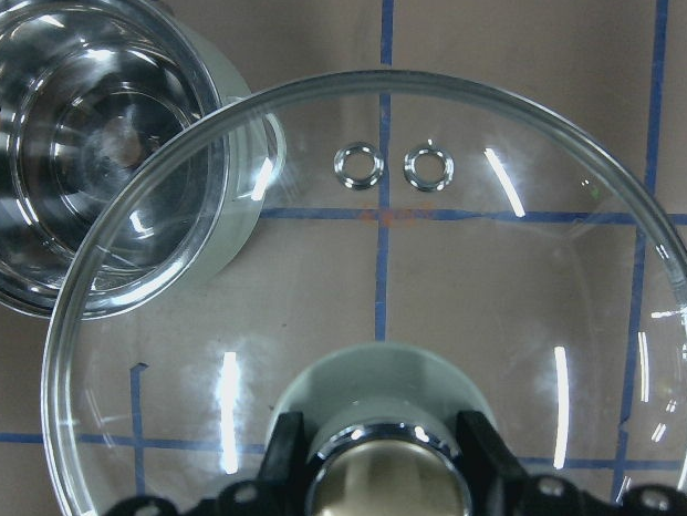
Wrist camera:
Operator: Please tell me the depth of the surface at (480, 63) as seen from the camera.
A) 35.5 inches B) 8.8 inches C) 17.7 inches
Robot: C
Operator: If I'm looking through this camera, how far away is the surface at (465, 281)?
A) 11.4 inches B) 18.8 inches
Robot: B
Operator: Is the surface at (676, 213) located more distant from the camera compared to the surface at (376, 344)?
A) Yes B) No
Robot: A
Operator: Estimate, in the real 3D scene, the distance from the surface at (403, 431) to the surface at (480, 63).
A) 15.8 inches B) 6.0 inches C) 9.7 inches
Robot: A
Operator: What is the depth value of the surface at (403, 431)?
A) 5.0 inches B) 7.8 inches C) 11.9 inches
Robot: A
Operator: Depth of the surface at (408, 416) from the viewer?
A) 26.8 inches B) 9.1 inches C) 15.6 inches D) 5.3 inches
Robot: D
Operator: what is distance of the surface at (555, 185) to the camera
A) 18.0 inches B) 80.0 inches C) 37.9 inches
Robot: A
